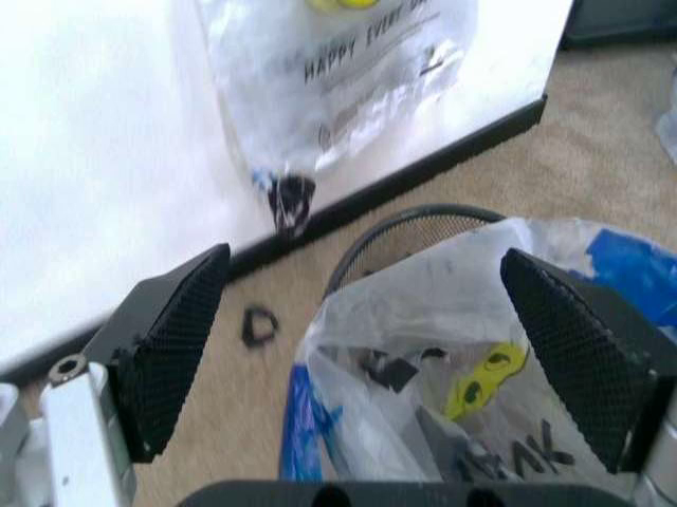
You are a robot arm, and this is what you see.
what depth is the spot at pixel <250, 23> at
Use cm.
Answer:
Somewhere near 35 cm.
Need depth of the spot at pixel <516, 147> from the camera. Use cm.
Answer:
It's 77 cm away.
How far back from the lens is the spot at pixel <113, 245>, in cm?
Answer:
About 49 cm from the camera.
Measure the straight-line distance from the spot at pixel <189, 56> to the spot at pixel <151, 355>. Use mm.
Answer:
402 mm
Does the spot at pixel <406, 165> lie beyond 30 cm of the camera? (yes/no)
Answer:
yes
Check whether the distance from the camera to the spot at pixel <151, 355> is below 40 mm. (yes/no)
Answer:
no
